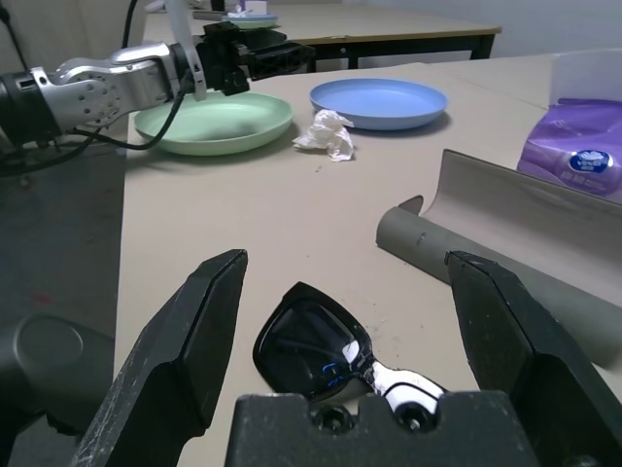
Question: Depth of the spot at (40, 81) from the viewer? Measure in centimetres.
Answer: The distance from the camera to the spot at (40, 81) is 31.1 cm.

Question: Along the camera's depth axis, how much farther is the spot at (367, 47) than the spot at (549, 439)? Measure in centimetres.
Answer: The depth offset of the spot at (367, 47) relative to the spot at (549, 439) is 115.4 cm.

Question: what is distance of the spot at (314, 364) to the camera
Measure in centimetres.
Answer: In camera coordinates, the spot at (314, 364) has a depth of 18.1 cm.

Question: Is the spot at (502, 237) farther from the camera than the spot at (20, 310), or is it the other way around?
Answer: Between the spot at (502, 237) and the spot at (20, 310), the more distant from the lens is the spot at (20, 310).

Question: What is the distance between the camera and the spot at (331, 131)? Measure in centimetres.
Answer: The depth at the spot at (331, 131) is 41.2 cm.

Question: Tell me how far it is between the spot at (20, 310) and the spot at (502, 237). Measure in centimetres.
Answer: In the real scene, the spot at (20, 310) and the spot at (502, 237) are separated by 145.2 cm, point to point.

Question: I want to know how far the spot at (367, 47) is from the spot at (314, 364). Measure in centimetres.
Answer: The segment joining the spot at (367, 47) and the spot at (314, 364) has a length of 124.7 cm.

Question: How far is the spot at (40, 81) from the spot at (549, 439)? Measure in centimetres.
Answer: Measured in 3D, the distance from the spot at (40, 81) to the spot at (549, 439) is 39.2 cm.

